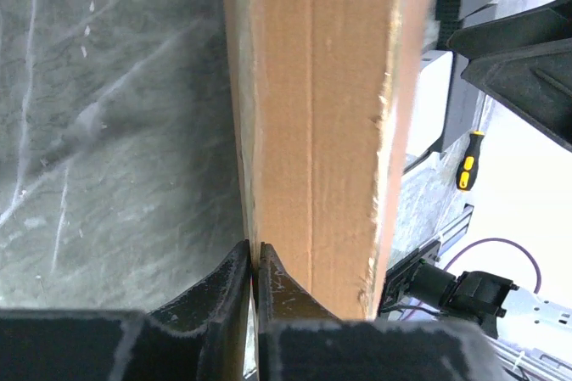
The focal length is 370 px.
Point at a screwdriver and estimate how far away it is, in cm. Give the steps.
Location: (467, 173)
Endpoints: (461, 189), (480, 132)
Span in the image = sqrt((480 - 461)^2 + (189 - 132)^2) = 60 px
True span ≈ 9.8 cm
Depth = focal length * true span / span in the image = 370 * 9.8 / 60 = 60.4 cm
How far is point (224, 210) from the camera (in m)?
0.265
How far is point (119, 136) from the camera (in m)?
0.191
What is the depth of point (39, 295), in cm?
19.0
